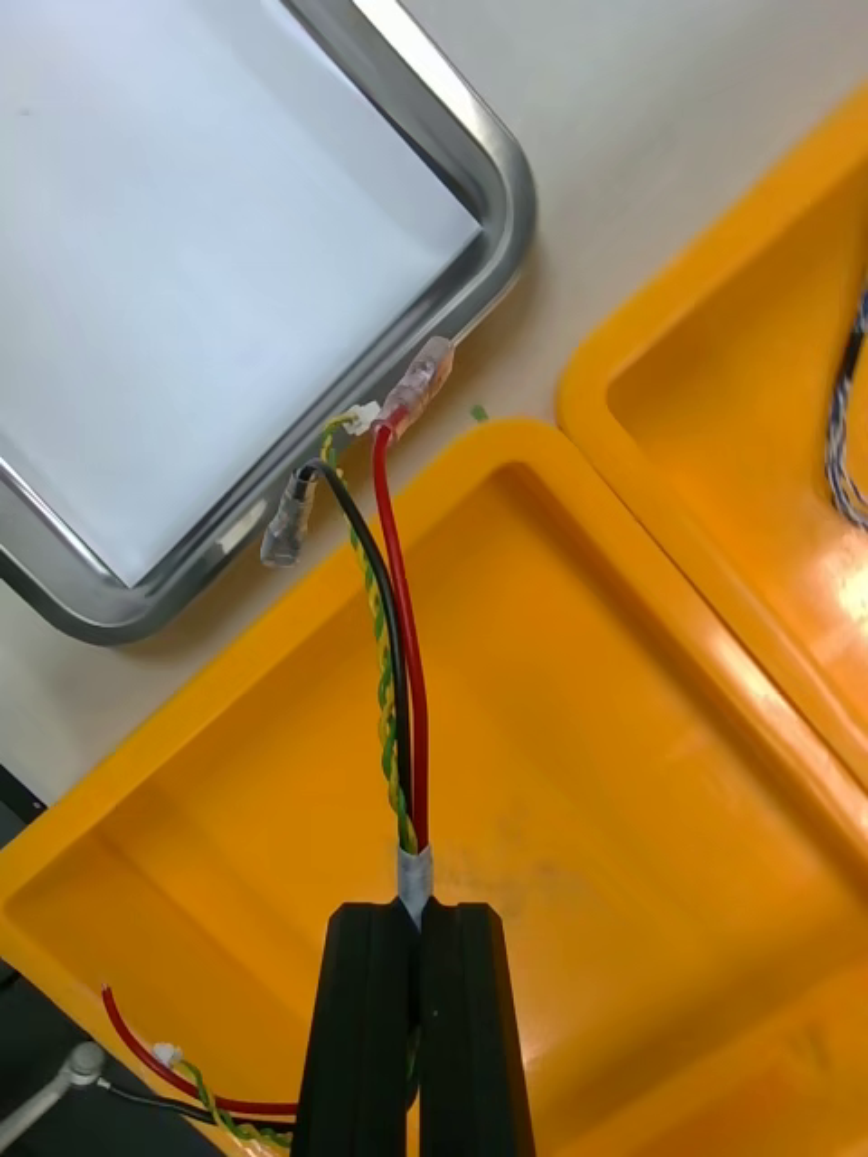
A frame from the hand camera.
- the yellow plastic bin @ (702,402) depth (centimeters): 28.9
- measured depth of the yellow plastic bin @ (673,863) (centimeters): 33.9
